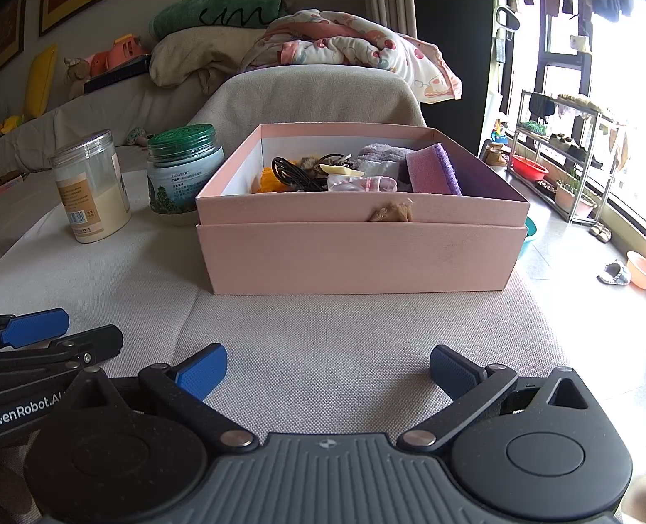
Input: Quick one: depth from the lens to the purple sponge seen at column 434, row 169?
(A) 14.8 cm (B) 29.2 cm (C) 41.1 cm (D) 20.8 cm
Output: D
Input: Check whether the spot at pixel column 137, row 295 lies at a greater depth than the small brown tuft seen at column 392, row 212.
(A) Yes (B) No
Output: A
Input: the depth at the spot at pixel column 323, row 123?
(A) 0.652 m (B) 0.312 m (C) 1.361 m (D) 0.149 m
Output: B
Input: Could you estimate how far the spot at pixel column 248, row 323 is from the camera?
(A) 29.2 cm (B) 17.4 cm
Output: B
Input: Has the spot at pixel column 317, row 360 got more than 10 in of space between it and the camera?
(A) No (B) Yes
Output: A
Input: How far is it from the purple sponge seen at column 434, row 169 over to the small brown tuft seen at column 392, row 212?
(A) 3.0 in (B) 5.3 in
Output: A
